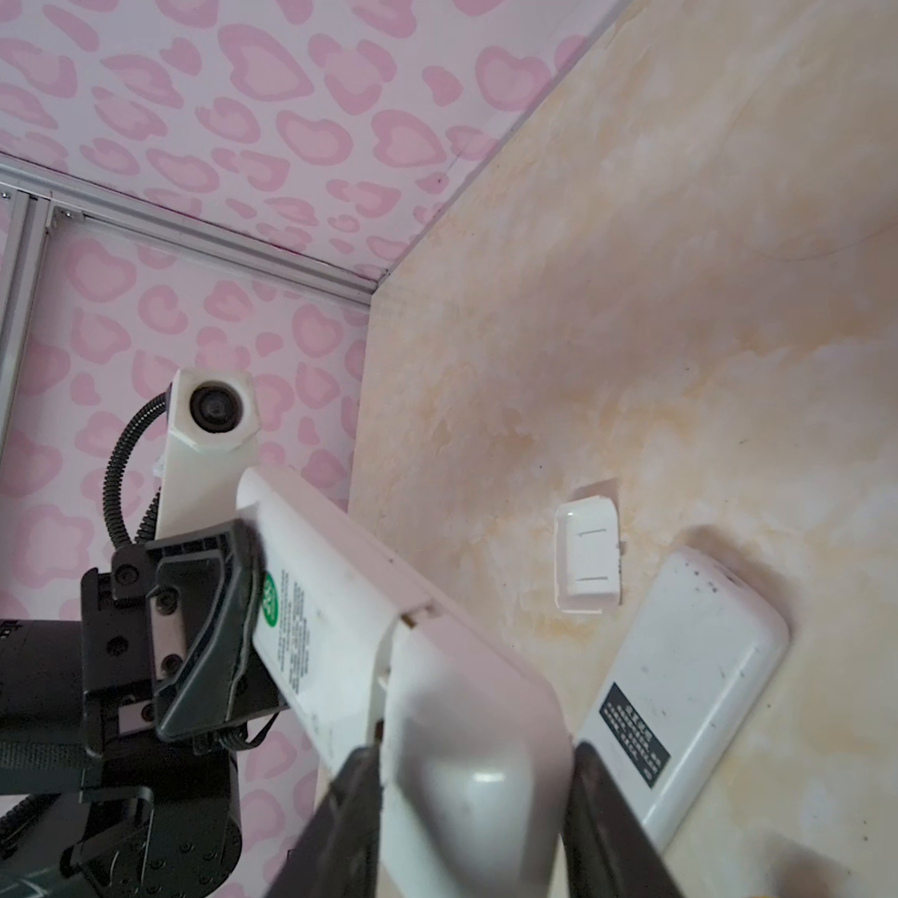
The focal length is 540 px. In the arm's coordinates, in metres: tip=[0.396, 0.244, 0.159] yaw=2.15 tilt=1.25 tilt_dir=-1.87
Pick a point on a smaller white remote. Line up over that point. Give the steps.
Smaller white remote: at (706, 642)
Spot straight below the gripper: (457, 777)
Offset right in the picture ≈ -0.050 m (measured in the arm's xy plane; from this camera angle, the point appears right of the landing spot)
Offset up in the picture ≈ 0.026 m
Picture right, in the arm's axes = (cos(yaw), sin(yaw)) = (cos(2.15), sin(2.15)) = (-0.547, 0.837)
Picture up, in the arm's axes = (-sin(yaw), cos(yaw)) = (-0.837, -0.547)
Move = offset right × picture right + offset up × picture up = -0.050 × (-0.547, 0.837) + 0.026 × (-0.837, -0.547) = (0.006, -0.056) m
Goal = tip + move = (0.396, 0.244) + (0.006, -0.056) = (0.402, 0.188) m
Length of the move = √(0.006² + (-0.056)²) = 0.056 m
Lined up to begin with (within 0.02 m)? 0.056 ≥ 0.02, so no
